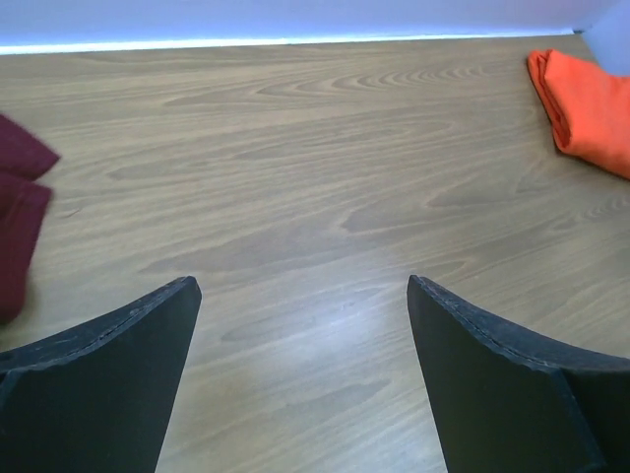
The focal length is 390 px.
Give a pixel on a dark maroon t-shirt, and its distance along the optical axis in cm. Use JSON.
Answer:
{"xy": [18, 211], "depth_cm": 29.1}

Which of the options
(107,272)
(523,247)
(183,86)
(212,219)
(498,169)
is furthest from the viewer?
(498,169)

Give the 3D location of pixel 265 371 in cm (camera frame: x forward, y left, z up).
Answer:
(31.8, 4.3, -10.6)

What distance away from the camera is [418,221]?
414 mm

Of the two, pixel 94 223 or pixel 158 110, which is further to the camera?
pixel 158 110

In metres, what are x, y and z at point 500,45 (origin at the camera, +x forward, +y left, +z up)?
(0.569, -0.273, 0.293)

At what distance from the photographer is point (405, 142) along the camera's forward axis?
0.45m

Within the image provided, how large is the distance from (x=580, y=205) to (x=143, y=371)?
1.828 ft

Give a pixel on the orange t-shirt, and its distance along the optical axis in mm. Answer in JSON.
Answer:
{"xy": [591, 99], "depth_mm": 526}

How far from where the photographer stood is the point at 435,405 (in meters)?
0.12

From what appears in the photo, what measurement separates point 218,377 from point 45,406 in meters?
0.25

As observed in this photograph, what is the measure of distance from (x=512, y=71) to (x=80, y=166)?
56.9 centimetres

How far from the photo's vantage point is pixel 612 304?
0.45m

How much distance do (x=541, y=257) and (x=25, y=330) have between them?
1.662 ft

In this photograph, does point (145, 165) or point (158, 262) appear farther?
point (145, 165)

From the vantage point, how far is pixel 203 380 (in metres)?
0.30

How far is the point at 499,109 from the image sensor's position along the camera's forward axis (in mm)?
517

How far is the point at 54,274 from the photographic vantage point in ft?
0.98

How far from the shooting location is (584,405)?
0.175ft
